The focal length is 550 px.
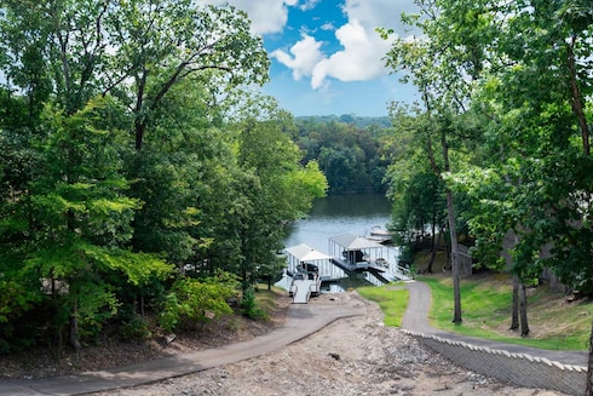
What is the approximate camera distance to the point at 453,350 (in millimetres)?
19917

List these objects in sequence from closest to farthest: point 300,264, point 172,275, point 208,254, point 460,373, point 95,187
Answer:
point 95,187 < point 460,373 < point 172,275 < point 208,254 < point 300,264

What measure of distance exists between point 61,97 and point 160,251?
6350 mm

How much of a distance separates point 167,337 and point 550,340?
1422 centimetres

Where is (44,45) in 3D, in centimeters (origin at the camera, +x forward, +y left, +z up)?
(1768, 803, 486)

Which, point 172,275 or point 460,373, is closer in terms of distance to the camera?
point 460,373

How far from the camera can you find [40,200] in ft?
46.9

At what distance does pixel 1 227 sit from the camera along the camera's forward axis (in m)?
15.3

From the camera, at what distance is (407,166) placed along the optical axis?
33299mm

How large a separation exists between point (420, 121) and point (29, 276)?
18.5 meters

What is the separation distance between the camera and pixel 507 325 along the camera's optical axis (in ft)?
84.7

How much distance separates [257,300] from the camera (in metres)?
31.3

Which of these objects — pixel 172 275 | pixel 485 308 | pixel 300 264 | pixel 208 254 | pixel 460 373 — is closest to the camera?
pixel 460 373

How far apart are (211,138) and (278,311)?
1164 cm

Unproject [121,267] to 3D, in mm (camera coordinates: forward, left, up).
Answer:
(15857, 5024, -1986)

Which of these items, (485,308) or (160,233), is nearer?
(160,233)

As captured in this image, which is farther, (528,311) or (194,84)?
(528,311)

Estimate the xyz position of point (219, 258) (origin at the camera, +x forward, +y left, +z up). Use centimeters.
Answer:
(2633, 368, -291)

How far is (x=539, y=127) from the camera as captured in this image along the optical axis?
390 inches

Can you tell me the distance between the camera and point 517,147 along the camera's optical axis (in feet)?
35.5

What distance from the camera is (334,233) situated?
74720mm

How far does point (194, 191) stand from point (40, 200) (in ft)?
25.2

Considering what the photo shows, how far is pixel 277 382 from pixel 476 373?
657 cm
